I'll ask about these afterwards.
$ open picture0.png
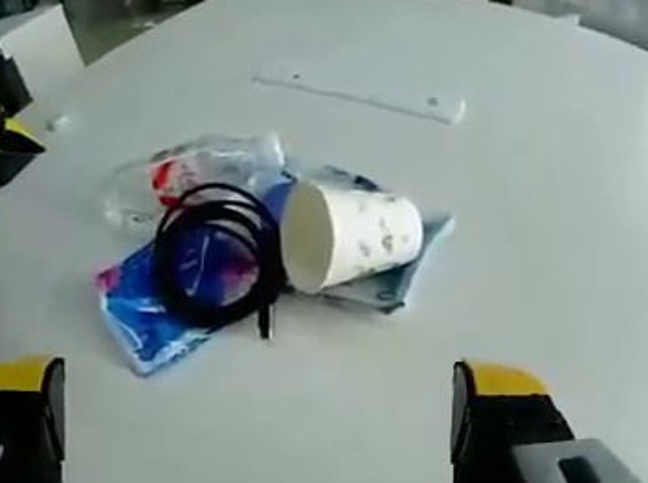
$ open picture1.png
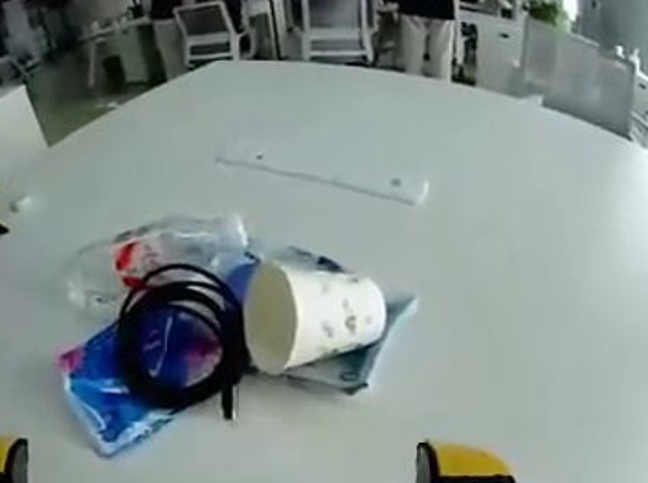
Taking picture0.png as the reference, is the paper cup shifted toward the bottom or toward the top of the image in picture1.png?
Toward the bottom
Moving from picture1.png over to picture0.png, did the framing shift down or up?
Down
